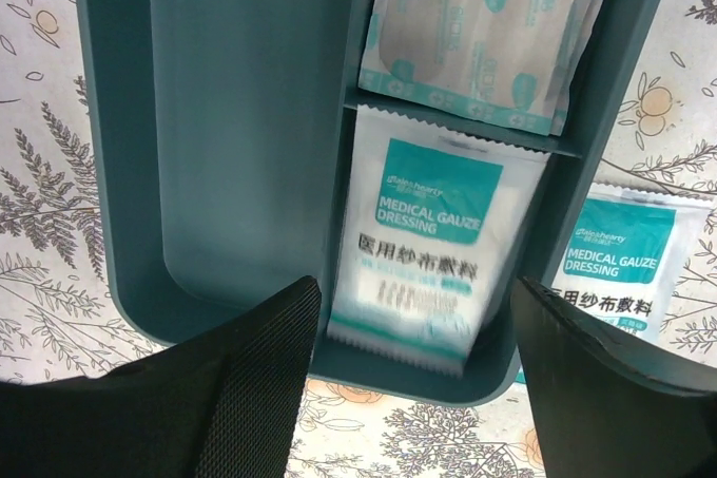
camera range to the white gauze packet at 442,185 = 16 cm.
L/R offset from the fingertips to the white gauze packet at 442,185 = Right by 1 cm.
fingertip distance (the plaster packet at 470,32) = 8 cm.
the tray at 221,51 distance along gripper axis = 7 cm.
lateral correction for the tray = Left.
